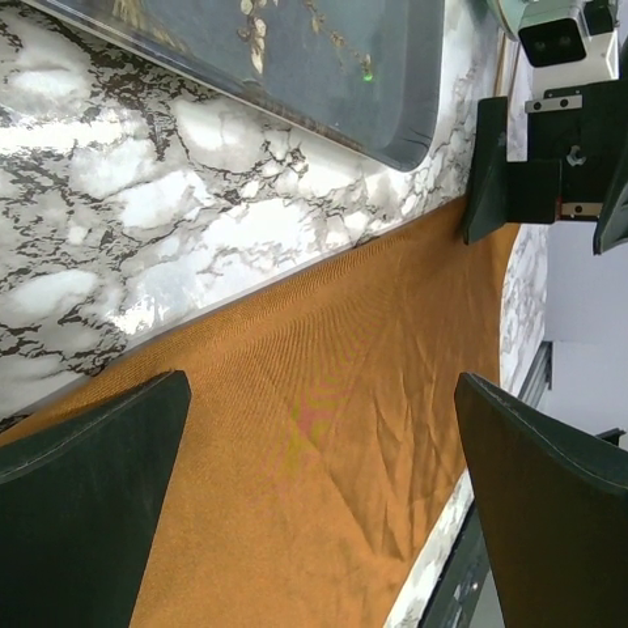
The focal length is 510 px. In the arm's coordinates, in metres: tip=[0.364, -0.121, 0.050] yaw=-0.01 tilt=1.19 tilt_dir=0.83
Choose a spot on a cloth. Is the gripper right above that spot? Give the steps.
Cloth: pixel (342, 446)
Where the gripper would land: (216, 371)
Offset right in the image: about 0.088 m
Offset up in the image: about -0.054 m
Image right, in the arm's axes = (cos(yaw), sin(yaw)) = (cos(-0.01), sin(-0.01)) = (1.000, -0.010)
Image up, in the arm's axes = (-sin(yaw), cos(yaw)) = (0.010, 1.000)
Move = offset right * image right + offset up * image up = 0.088 * (1.000, -0.010) + (-0.054) * (0.010, 1.000) = (0.087, -0.055) m
New position = tip + move = (0.364, -0.121) + (0.087, -0.055) = (0.451, -0.176) m
Length of the move = sqrt(0.087^2 + (-0.055)^2) = 0.103 m
Lined up (within 0.02 m)? 0.103 >= 0.02, so no
